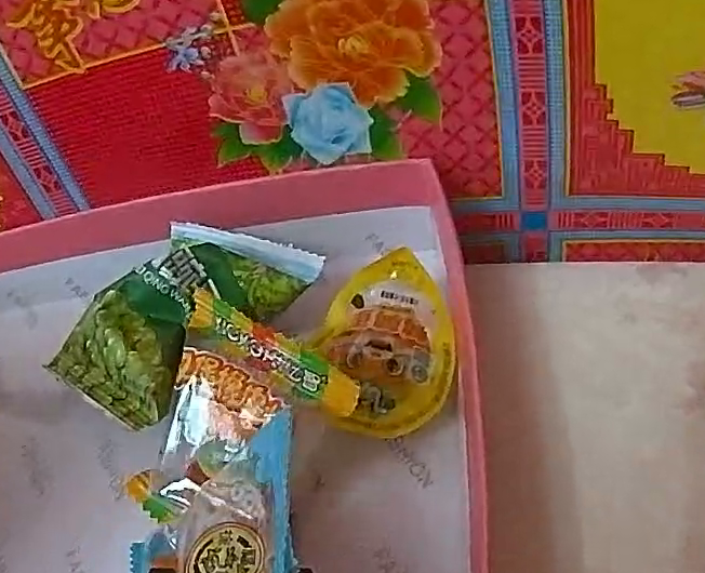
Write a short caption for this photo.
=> Assorted wrapped snacks on a festive table
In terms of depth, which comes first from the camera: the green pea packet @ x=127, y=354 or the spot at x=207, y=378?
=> the spot at x=207, y=378
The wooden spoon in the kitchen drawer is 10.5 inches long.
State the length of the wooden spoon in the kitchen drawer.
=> The wooden spoon is 10.5 inches long.
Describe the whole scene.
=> A shallow pink box lined with white printed paper holds a handful of individually wrapped snacks and sweets in green, yellow, clear and blue packaging. It sits on a colorful tablecloth with red and yellow patterns and large flowers. A plain pale surface is visible on the right.
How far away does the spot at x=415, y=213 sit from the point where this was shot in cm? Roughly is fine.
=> 20 centimeters
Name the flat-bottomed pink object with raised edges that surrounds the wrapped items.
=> A shallow box or tray
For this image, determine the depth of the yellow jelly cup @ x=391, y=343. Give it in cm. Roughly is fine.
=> 16 centimeters
